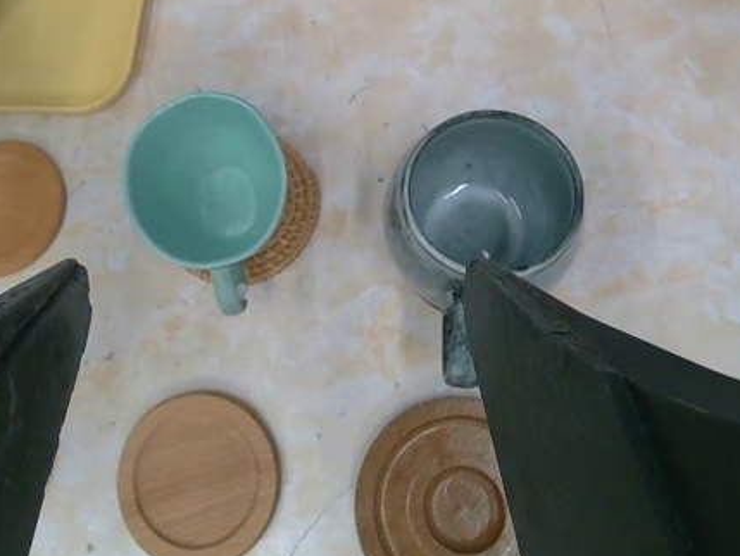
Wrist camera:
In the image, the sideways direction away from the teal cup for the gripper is right.
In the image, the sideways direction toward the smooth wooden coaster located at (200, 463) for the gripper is left.
